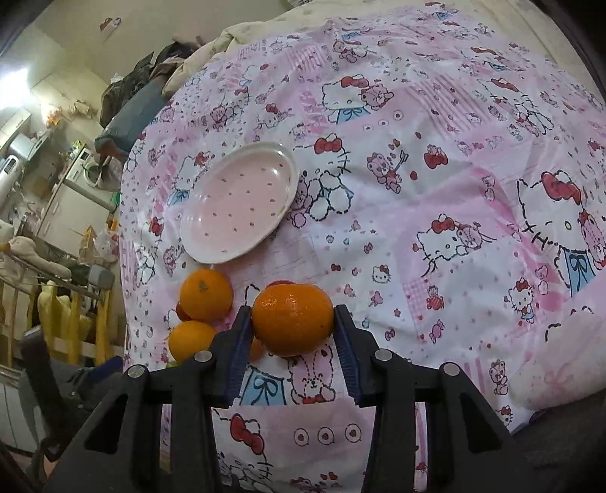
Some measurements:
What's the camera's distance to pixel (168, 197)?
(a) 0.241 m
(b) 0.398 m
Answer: (b)
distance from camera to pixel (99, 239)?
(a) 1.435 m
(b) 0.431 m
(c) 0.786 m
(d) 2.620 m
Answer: (a)
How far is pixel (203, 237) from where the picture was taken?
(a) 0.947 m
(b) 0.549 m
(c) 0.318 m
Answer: (c)
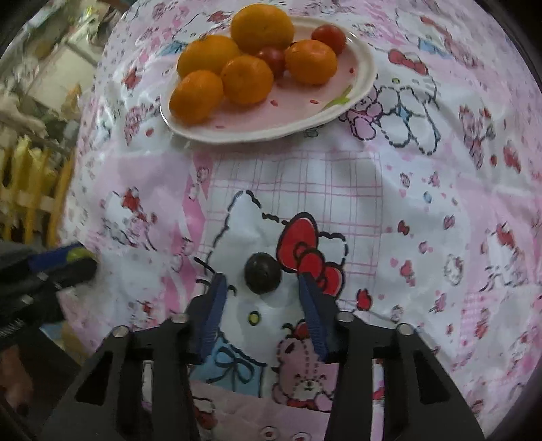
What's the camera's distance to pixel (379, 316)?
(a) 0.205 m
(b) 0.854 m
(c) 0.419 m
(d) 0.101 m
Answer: (d)
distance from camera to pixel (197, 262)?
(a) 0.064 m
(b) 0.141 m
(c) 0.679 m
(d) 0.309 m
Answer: (b)
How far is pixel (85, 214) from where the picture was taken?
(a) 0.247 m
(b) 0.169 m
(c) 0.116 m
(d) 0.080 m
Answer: (b)
